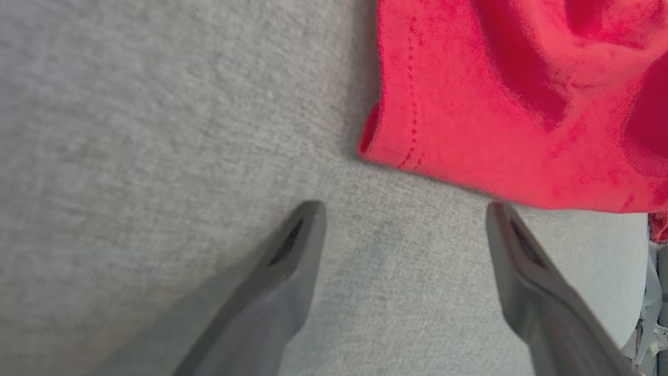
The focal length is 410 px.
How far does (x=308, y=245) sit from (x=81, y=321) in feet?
0.133

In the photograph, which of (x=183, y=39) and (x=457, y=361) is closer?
(x=183, y=39)

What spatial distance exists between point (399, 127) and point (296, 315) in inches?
2.04

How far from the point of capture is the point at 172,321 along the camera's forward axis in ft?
0.270

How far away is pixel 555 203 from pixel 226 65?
5.70 inches

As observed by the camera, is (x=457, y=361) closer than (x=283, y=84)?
No

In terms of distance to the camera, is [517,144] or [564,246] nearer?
[517,144]

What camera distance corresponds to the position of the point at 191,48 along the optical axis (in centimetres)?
7.3

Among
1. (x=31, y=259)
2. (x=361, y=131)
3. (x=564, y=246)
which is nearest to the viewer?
(x=31, y=259)

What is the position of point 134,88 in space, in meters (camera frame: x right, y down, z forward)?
(-0.031, -0.016, 0.069)

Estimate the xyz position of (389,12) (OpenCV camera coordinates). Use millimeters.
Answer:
(13, -42, 96)

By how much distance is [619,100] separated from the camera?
0.162 meters

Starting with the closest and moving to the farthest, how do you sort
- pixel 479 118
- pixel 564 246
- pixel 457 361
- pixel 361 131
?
pixel 361 131 → pixel 479 118 → pixel 457 361 → pixel 564 246

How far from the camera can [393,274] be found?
122 millimetres

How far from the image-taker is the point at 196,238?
0.265 ft

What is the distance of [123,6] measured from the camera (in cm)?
6.6

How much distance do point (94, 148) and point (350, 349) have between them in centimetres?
8.5

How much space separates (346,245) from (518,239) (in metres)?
0.043

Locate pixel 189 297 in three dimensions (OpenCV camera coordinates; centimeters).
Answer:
(-2.8, 2.1, 8.3)

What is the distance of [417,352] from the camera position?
0.471ft

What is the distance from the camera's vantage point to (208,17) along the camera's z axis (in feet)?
0.242

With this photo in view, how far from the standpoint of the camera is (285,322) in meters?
0.077
